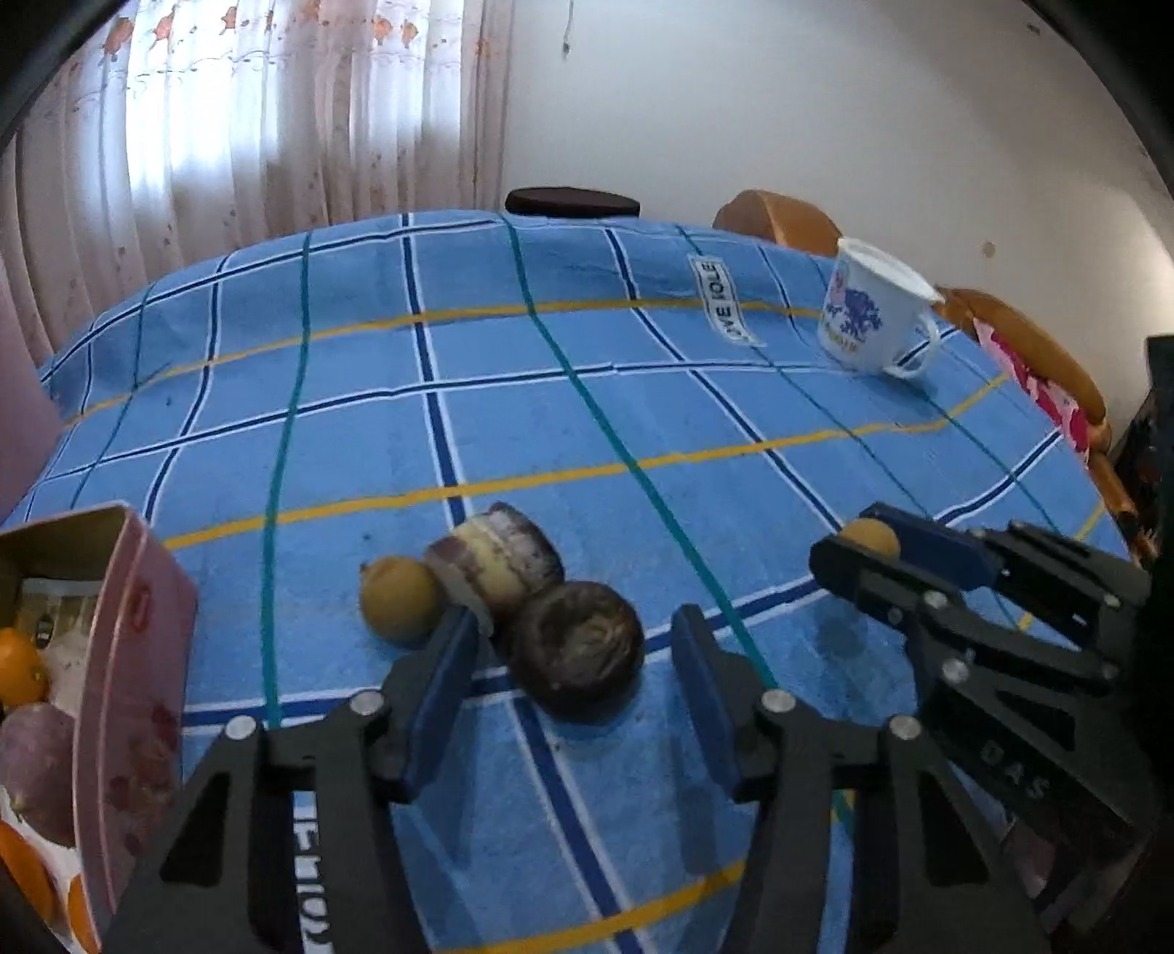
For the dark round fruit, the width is four centimetres.
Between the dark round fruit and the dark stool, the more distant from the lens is the dark stool.
